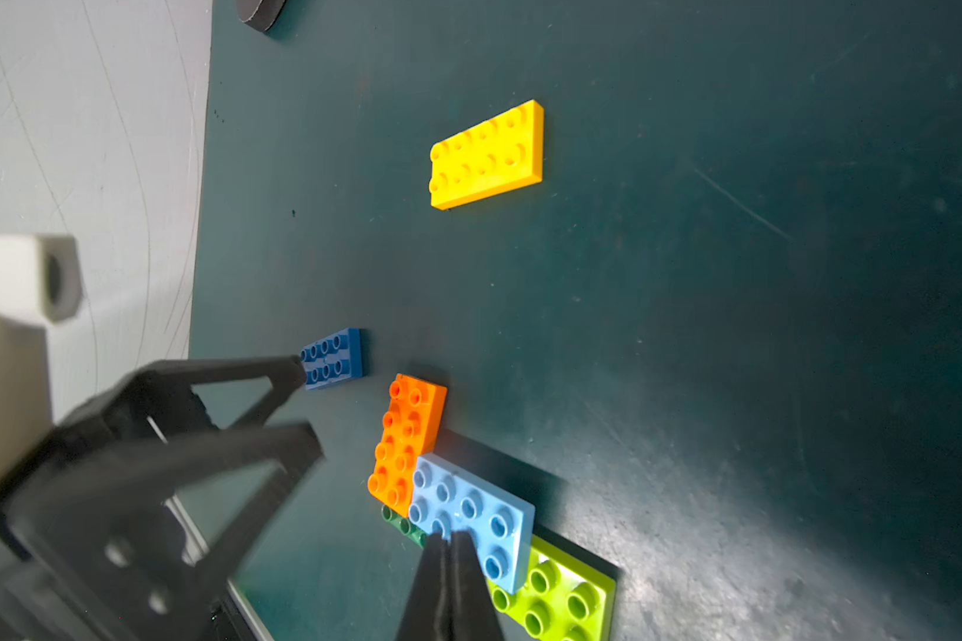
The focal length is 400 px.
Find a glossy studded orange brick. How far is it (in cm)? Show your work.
Position in the image: (412, 417)
Edges: (391, 508), (420, 380)
Apparent size = sqrt((420 - 391)^2 + (508 - 380)^2) = 131 px
True size: about 6.5 cm
Depth = focal length * true size / apparent size = 400 * 6.5 / 131 = 19.8 cm
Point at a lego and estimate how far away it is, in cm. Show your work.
Position in the image: (486, 162)
Edges: (478, 125), (498, 193)
Apparent size = sqrt((498 - 478)^2 + (193 - 125)^2) = 71 px
True size: about 3.6 cm
Depth = focal length * true size / apparent size = 400 * 3.6 / 71 = 20.3 cm
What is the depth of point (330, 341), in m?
0.279
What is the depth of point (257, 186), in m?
0.420
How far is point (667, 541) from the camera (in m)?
0.140
